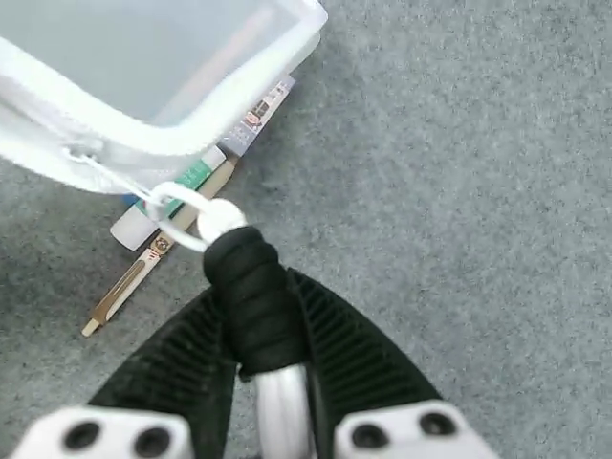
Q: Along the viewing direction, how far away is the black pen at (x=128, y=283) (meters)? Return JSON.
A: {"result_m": 0.275}
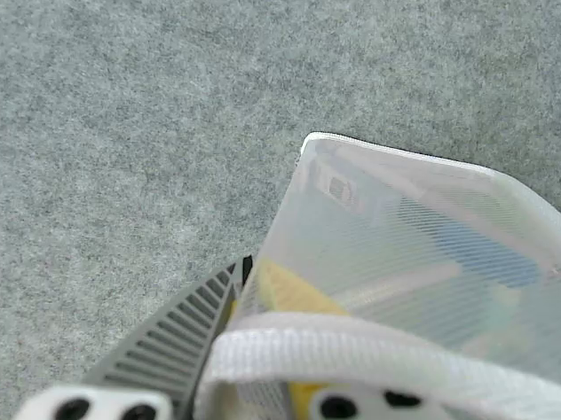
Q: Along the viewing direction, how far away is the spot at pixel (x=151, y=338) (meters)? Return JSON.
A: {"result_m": 0.071}
